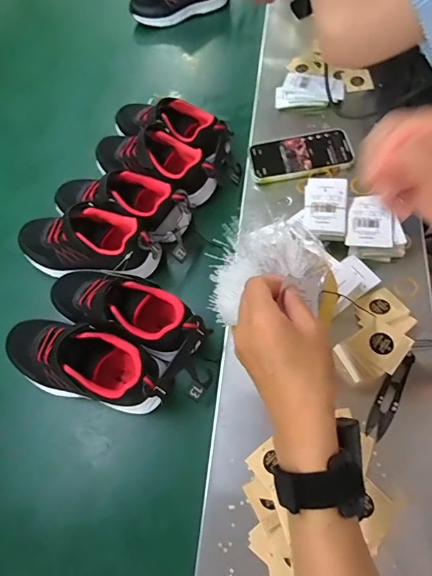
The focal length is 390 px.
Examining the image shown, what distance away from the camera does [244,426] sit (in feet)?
1.40

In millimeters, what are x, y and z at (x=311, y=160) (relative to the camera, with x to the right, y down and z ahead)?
(140, -188, 570)

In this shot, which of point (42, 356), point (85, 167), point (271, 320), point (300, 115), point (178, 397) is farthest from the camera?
point (85, 167)

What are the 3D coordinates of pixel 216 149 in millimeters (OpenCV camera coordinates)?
(1, -209, 588)

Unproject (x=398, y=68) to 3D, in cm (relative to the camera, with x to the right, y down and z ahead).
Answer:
(28.7, -34.5, 61.1)

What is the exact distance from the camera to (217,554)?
0.37 meters

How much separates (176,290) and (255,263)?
24.6cm

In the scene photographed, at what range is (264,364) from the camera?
0.27 meters

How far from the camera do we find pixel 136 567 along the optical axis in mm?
400

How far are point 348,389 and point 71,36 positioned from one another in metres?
1.03

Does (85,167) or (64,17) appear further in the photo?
(64,17)

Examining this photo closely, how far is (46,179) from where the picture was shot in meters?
0.72

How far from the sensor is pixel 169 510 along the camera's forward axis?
442 millimetres

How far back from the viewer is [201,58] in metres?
0.81

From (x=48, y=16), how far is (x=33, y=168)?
1.865 feet

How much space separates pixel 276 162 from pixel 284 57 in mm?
473

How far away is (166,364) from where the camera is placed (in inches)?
19.28

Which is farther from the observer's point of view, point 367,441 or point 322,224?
point 322,224

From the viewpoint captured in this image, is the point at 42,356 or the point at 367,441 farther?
the point at 42,356

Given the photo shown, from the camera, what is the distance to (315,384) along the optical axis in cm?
26.1

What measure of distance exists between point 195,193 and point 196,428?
0.33m

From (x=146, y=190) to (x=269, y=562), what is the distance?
1.581ft

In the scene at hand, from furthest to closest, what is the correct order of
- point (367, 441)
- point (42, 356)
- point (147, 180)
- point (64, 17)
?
point (64, 17), point (147, 180), point (42, 356), point (367, 441)
